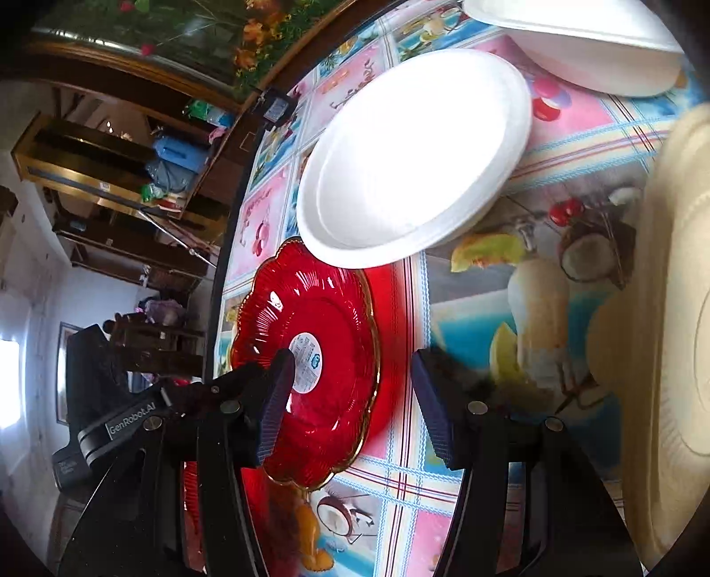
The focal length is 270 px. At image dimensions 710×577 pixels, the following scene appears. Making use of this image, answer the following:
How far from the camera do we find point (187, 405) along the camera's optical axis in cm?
11.2

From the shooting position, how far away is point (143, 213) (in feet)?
5.365

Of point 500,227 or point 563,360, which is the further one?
point 500,227

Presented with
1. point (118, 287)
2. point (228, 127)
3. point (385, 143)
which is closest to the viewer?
point (385, 143)

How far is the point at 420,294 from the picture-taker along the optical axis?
0.133 m

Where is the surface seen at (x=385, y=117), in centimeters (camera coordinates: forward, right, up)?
(13.9, 2.0, 10.3)

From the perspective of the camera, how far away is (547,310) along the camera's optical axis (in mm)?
87

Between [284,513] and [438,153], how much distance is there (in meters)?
0.283

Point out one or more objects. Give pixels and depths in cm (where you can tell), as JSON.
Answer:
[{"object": "shelves", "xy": [111, 178]}, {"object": "white bowl", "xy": [413, 156], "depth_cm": 15.5}]

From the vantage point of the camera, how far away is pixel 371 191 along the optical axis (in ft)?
0.509

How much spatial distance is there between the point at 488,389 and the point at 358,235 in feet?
0.304

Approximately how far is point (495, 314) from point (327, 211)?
97mm

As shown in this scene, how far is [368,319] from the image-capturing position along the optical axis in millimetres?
151

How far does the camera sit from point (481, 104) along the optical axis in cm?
9.8

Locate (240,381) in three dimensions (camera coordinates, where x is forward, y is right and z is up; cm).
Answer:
(15.2, -6.8, -5.6)

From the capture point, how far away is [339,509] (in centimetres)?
12.9

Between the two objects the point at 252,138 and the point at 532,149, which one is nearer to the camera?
the point at 532,149

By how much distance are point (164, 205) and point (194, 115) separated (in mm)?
837
